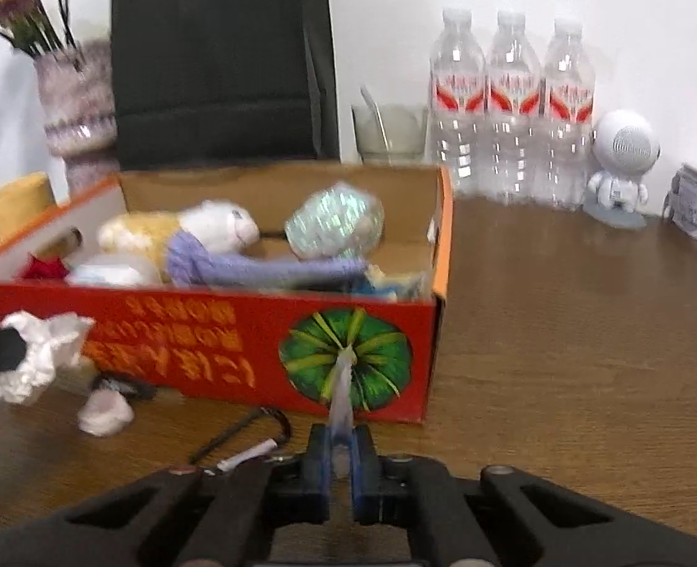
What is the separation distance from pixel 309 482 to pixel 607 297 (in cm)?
32.0

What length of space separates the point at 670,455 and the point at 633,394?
0.05 m

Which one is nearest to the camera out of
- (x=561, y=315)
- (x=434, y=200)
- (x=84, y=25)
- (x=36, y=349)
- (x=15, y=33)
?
(x=36, y=349)

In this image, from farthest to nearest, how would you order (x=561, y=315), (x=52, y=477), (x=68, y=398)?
(x=561, y=315), (x=68, y=398), (x=52, y=477)

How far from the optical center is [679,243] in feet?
1.41

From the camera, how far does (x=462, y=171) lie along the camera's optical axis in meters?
0.52

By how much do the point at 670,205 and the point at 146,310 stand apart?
2.030 ft

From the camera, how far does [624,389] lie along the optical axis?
0.23 metres

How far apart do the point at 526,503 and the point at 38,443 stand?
250mm

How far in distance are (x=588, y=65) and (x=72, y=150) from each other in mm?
632

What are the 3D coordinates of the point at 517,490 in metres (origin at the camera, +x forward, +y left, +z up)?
(0.075, -0.032, -0.038)

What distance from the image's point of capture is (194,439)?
0.21m

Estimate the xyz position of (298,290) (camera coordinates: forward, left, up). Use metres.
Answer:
(0.283, 0.031, -0.004)

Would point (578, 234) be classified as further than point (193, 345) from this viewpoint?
Yes

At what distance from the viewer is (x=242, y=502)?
0.07 m

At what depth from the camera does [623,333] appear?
280 mm

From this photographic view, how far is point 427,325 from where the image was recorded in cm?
18.5

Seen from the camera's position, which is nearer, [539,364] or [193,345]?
[193,345]

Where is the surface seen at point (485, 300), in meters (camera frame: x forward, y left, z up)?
(0.322, -0.098, -0.011)

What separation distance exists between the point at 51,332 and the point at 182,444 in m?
0.09

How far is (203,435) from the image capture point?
0.702ft

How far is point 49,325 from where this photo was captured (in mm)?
171

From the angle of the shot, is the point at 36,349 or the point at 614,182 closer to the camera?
the point at 36,349
